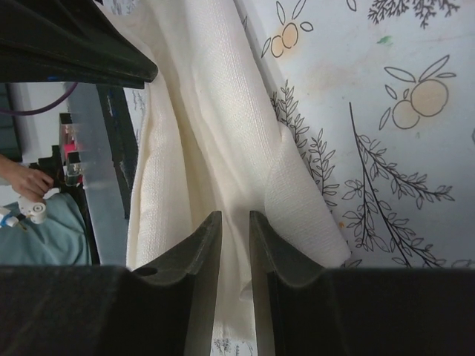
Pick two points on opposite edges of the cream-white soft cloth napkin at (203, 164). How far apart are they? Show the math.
Actual size ≈ 8.2 cm
Edge pixels: (132, 198), (285, 126)
Size in pixels = √((285 − 132)² + (198 − 126)²) = 169 px
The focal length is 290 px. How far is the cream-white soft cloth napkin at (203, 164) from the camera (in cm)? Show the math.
Distance = focal length × actual size ÷ size in pixels = 290 × 8.2 ÷ 169 = 14.1 cm
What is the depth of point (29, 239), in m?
0.911
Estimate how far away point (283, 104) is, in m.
0.128
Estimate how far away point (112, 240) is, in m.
0.540
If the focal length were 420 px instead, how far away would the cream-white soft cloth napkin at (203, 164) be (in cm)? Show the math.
Distance = focal length × actual size ÷ size in pixels = 420 × 8.2 ÷ 169 = 20.4 cm
